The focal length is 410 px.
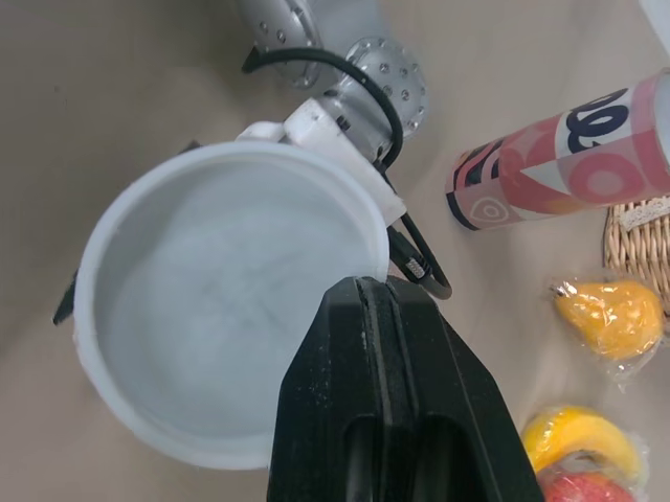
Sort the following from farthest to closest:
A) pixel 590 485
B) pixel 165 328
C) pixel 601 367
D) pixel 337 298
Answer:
1. pixel 601 367
2. pixel 590 485
3. pixel 165 328
4. pixel 337 298

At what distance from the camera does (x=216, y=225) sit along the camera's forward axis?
0.108 meters

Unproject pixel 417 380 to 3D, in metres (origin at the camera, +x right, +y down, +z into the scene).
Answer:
(0.012, 0.019, 0.060)

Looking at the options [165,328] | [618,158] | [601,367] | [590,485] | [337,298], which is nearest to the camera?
[337,298]

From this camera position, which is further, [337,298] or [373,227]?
[373,227]

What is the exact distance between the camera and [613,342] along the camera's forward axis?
0.332 meters

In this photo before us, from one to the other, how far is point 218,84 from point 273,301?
16.8cm

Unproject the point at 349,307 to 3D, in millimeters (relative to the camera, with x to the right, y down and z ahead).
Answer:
(2, 10, 73)

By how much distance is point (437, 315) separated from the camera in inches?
2.84

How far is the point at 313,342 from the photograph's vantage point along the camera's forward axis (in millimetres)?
69

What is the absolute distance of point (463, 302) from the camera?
311mm

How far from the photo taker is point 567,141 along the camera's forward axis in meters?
0.233

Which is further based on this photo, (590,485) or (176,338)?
(590,485)

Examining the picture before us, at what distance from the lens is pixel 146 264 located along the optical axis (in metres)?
0.100

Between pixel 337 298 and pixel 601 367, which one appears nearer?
pixel 337 298

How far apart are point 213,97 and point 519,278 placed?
0.276 meters

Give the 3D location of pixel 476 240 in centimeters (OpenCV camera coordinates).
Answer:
(11.0, -1.0, 32.6)

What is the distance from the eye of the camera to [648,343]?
1.098ft

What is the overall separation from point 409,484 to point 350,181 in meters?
0.069

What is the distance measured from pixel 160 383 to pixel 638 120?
242mm

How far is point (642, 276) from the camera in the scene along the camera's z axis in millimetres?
385

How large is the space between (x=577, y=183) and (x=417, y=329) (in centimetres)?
21.4

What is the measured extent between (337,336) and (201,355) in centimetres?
5.3
